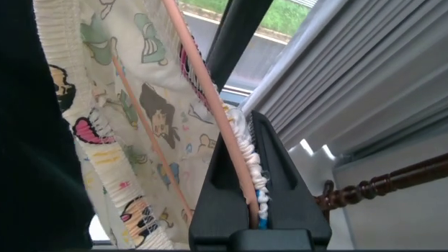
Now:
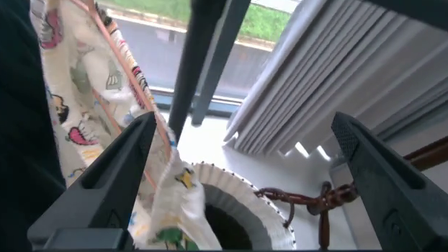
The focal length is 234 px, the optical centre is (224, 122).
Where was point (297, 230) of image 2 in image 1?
hidden
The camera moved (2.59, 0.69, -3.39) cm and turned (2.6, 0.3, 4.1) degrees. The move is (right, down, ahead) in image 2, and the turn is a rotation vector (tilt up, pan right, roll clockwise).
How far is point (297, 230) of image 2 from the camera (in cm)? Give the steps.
Match in image 1: hidden, so can't triangulate
Depth ~ 125.6 cm
